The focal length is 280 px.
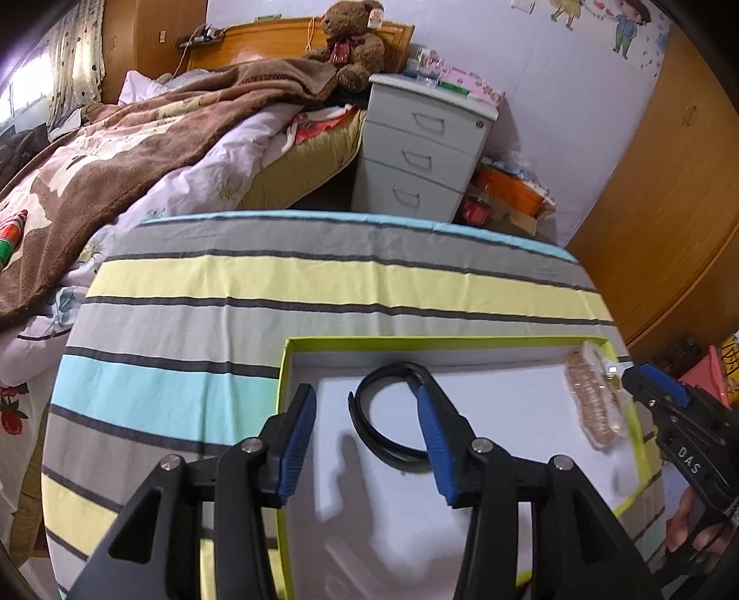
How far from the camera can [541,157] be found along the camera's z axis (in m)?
0.948

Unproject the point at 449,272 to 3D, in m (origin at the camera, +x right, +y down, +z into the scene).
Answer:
(0.076, -0.042, 0.249)

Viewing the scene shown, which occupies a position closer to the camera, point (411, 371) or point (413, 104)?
point (411, 371)

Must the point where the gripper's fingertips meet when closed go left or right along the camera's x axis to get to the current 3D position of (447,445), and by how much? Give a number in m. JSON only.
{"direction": "right", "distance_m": 0.025}

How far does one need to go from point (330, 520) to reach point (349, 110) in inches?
40.74

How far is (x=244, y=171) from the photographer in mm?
458

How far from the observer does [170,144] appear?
465mm

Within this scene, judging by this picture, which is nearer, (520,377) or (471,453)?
(471,453)

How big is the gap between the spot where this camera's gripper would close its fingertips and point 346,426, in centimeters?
3.8

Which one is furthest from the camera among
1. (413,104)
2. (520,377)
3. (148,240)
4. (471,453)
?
(413,104)

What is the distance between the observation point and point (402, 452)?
0.135m

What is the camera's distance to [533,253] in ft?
0.992

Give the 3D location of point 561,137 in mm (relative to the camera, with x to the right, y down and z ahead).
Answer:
(861, -790, 833)

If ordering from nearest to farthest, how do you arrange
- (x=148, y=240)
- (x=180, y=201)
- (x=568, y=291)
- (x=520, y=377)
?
(x=520, y=377) → (x=148, y=240) → (x=568, y=291) → (x=180, y=201)

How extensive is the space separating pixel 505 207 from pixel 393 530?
1161 millimetres

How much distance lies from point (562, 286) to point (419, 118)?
71.3cm

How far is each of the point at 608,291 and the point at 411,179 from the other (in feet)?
2.599

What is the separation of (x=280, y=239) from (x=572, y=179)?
137.7 cm

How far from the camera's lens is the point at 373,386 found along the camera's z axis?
171mm

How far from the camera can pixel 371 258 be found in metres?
0.239

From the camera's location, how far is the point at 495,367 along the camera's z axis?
0.633 feet

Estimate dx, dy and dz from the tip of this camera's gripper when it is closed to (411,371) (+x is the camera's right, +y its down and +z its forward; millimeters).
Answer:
(28, -2, 36)

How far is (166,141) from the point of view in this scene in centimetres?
48.1

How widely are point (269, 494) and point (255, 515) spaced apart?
0.011 meters

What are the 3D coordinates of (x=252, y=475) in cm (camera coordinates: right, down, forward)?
(-3.2, 4.4, 6.6)

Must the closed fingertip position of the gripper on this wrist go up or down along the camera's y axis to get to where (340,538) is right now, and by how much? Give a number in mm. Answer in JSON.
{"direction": "down", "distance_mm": 82}

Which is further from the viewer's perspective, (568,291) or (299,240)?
(568,291)
